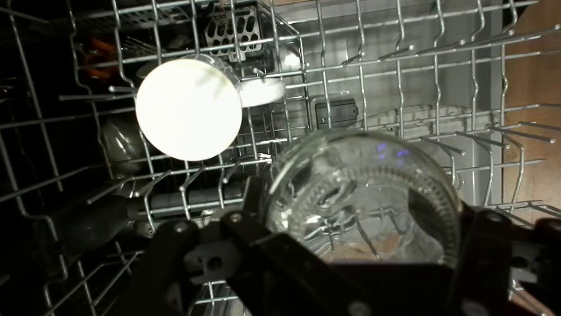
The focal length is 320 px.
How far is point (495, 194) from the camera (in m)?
0.762
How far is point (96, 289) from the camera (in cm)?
36.2
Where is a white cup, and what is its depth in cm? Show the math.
Pixel: (189, 109)
Edges: (169, 61), (236, 134)
Size in the image = sqrt((236 - 169)^2 + (134 - 61)^2) = 99 px
Actual size ≈ 7.4 cm
Depth = focal length * actual size / size in the image = 320 * 7.4 / 99 = 23.9 cm
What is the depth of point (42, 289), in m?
0.291
